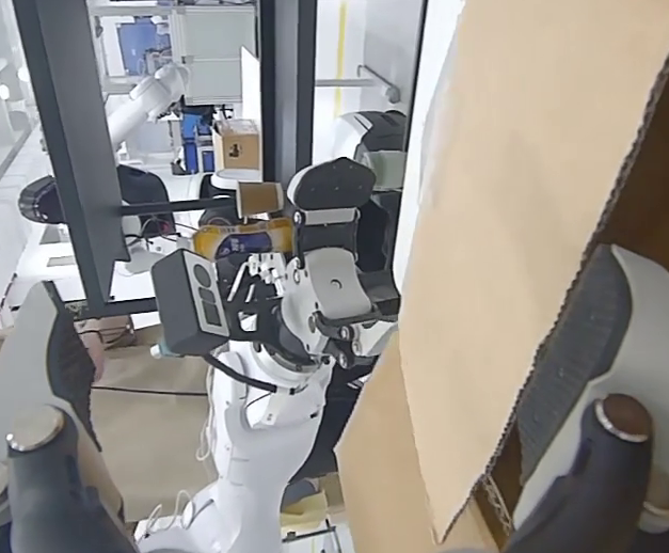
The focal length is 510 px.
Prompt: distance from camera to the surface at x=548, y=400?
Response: ~8.6 centimeters

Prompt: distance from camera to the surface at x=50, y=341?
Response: ~9.6 centimeters

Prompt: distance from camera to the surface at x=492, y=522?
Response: ~20.7 centimeters

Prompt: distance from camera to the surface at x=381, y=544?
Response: ~28.0 centimeters

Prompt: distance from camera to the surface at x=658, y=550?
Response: ~7.8 centimeters

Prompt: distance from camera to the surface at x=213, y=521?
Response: ~60.6 centimeters

